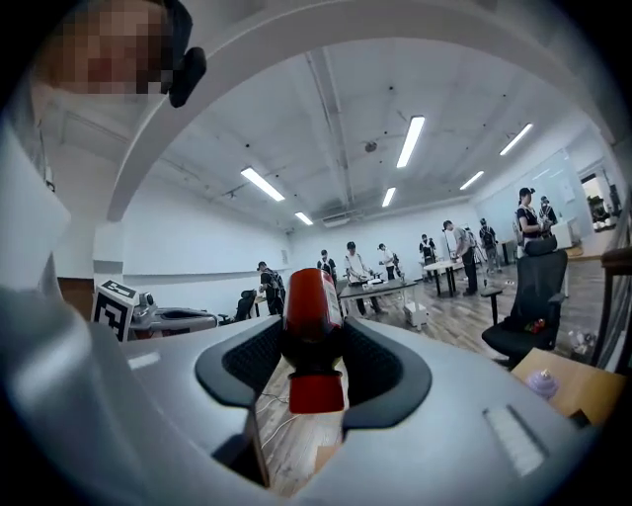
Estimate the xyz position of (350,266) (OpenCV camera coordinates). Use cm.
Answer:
(80.1, 39.5, 322.3)

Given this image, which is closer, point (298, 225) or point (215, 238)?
point (215, 238)

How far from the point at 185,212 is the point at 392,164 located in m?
5.307

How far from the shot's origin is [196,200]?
2719mm

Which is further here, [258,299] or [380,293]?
[258,299]

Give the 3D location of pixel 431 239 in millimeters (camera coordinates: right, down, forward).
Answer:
(4019, -300, 4348)

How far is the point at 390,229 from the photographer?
544.7 cm

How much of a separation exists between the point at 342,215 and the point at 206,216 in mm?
4491

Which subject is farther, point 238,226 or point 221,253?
point 238,226

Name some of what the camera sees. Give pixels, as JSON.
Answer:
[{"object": "bottle", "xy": [312, 310]}]

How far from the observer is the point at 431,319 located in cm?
204.8

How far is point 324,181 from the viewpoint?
3941 millimetres

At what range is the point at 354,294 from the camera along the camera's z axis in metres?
2.305

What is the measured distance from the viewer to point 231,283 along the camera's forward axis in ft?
11.190

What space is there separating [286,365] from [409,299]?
3315 mm

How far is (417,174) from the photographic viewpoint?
415.8cm

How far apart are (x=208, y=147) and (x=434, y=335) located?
4.575 m

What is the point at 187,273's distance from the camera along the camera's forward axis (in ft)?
7.622
